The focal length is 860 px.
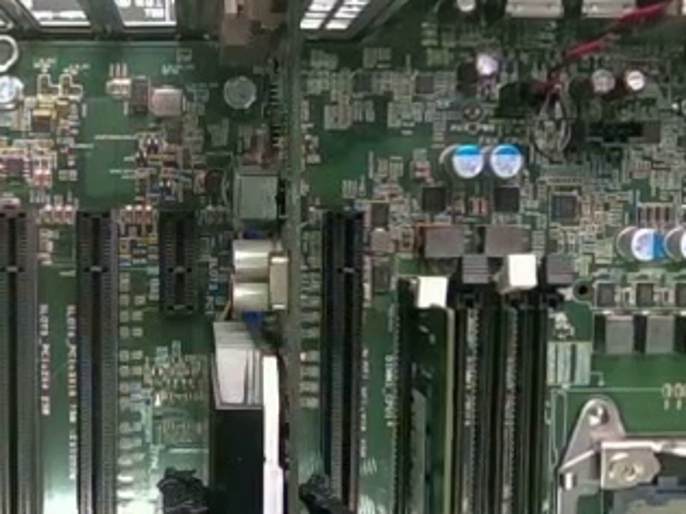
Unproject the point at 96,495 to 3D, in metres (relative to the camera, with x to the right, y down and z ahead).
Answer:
(-0.063, 0.061, 0.213)

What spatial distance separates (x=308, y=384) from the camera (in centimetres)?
21.9

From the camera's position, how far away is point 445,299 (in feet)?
0.702

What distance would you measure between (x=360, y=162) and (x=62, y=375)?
9.3 cm

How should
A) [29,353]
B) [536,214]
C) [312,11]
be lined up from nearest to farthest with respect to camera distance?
1. [312,11]
2. [29,353]
3. [536,214]

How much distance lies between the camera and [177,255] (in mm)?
211

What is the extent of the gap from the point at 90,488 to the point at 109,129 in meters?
0.091

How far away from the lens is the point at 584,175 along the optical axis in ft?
0.755

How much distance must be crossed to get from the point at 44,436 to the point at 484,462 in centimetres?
11.3

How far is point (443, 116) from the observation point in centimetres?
22.3

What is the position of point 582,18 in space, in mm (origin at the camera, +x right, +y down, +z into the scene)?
(57, -58, 217)

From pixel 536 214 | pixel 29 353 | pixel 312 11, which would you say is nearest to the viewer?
pixel 312 11

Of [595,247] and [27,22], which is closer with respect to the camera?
[27,22]

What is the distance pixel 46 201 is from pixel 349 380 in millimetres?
89

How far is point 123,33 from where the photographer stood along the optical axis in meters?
0.203

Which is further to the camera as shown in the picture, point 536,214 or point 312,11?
point 536,214

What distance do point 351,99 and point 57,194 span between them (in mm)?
78

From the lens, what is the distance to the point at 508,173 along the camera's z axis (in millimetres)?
221

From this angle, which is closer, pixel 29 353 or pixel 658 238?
pixel 29 353

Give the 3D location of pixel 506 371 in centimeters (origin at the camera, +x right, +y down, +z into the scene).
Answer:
(4.1, 2.9, 22.8)

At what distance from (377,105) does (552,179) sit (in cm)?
4.8

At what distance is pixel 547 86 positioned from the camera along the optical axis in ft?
0.692

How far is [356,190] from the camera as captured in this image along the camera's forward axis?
0.723ft
